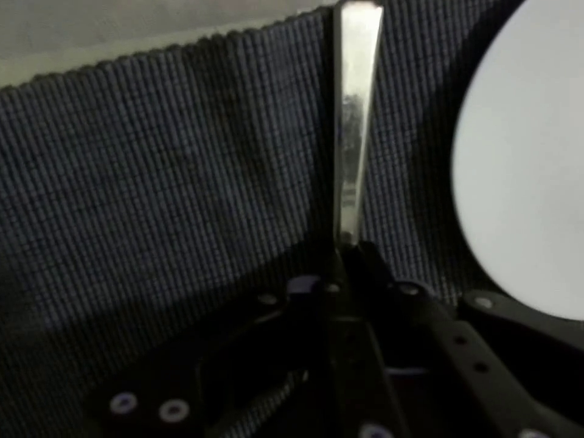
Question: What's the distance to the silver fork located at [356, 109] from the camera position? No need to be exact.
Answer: 151mm

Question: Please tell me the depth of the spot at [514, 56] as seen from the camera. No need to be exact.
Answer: 153mm

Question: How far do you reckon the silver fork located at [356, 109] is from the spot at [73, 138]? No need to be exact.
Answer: 95mm

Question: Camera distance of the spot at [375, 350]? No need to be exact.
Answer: 95mm

